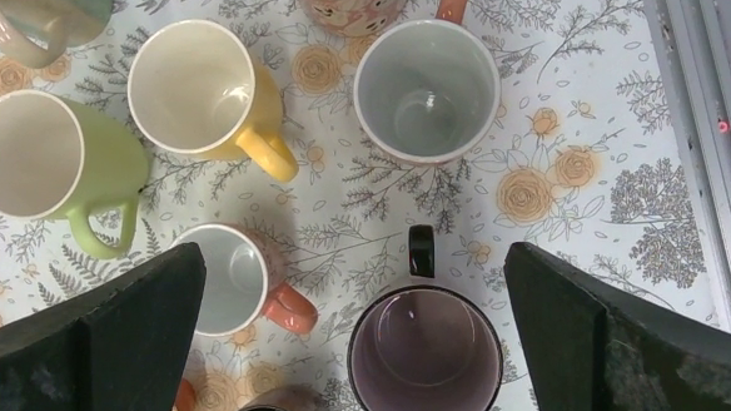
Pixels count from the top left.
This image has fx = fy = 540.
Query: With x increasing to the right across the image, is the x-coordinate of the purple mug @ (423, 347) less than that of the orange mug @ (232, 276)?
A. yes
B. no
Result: B
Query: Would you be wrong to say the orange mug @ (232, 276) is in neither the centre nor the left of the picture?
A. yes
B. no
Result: A
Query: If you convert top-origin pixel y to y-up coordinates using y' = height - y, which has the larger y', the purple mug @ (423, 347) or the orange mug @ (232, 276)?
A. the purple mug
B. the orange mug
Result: B
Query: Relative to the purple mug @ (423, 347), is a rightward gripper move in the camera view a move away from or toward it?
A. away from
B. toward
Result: B
